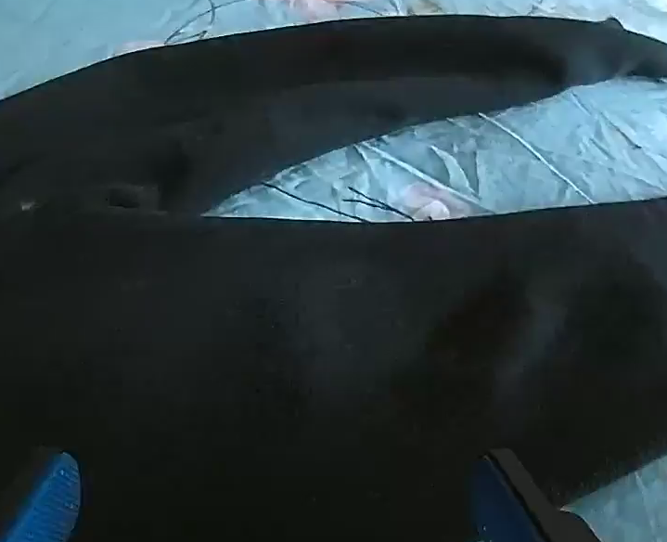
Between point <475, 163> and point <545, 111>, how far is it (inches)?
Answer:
3.2 inches
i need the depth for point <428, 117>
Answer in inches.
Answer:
12.5 inches
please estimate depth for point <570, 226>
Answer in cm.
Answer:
24.3 centimetres
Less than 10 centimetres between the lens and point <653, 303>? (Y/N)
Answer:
N
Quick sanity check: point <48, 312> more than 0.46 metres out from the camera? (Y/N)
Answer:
N
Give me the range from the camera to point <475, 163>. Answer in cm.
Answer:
29.6 centimetres
